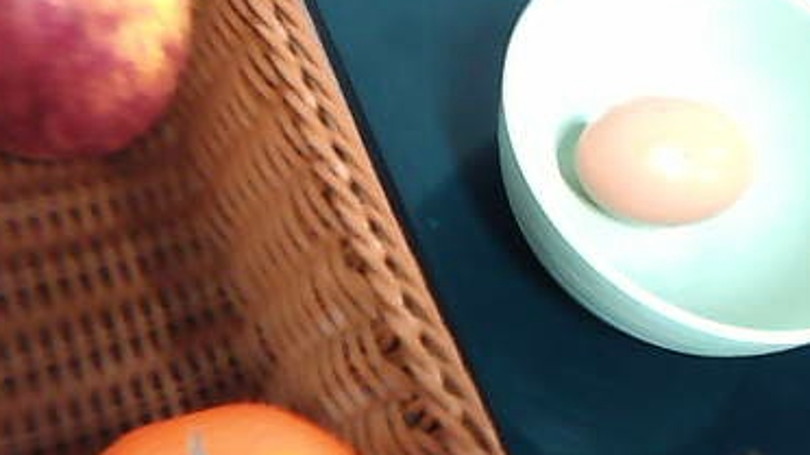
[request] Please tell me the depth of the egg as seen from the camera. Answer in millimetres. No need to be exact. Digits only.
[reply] 326
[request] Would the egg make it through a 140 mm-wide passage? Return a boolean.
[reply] true
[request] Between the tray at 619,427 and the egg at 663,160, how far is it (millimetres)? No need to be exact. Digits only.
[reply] 89
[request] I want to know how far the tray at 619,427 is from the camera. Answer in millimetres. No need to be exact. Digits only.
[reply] 311
